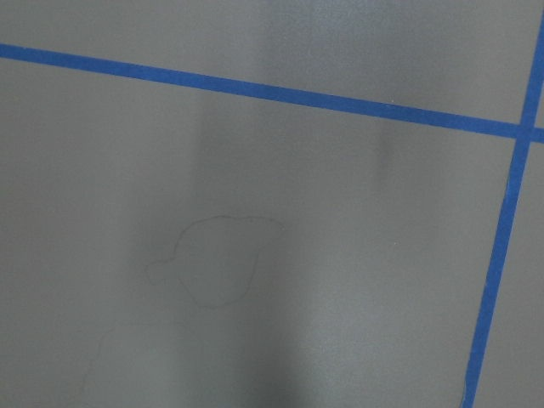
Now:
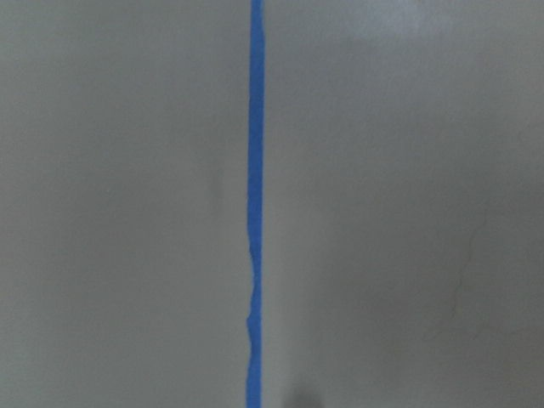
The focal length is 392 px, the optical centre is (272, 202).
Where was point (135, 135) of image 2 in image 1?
out of view
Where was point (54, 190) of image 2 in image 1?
out of view
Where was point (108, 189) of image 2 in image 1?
out of view
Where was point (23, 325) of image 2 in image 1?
out of view
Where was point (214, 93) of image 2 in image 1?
out of view
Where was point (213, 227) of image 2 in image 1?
out of view
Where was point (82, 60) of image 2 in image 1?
out of view
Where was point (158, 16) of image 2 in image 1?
out of view
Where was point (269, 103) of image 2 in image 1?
out of view
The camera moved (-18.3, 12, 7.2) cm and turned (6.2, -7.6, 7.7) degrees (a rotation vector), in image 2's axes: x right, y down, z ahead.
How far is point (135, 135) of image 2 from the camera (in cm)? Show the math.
In image 1: out of view, so can't triangulate
Estimated depth: about 27.0 cm
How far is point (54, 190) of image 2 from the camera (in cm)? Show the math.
In image 1: out of view, so can't triangulate
Estimated depth: about 28.1 cm
